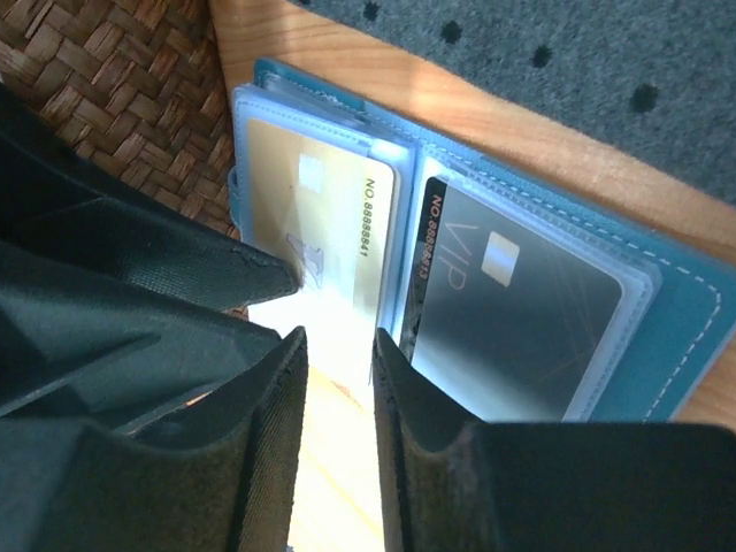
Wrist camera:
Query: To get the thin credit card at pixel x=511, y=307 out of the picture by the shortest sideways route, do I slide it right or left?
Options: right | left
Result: right
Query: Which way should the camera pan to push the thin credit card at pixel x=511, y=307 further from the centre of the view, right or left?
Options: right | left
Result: left
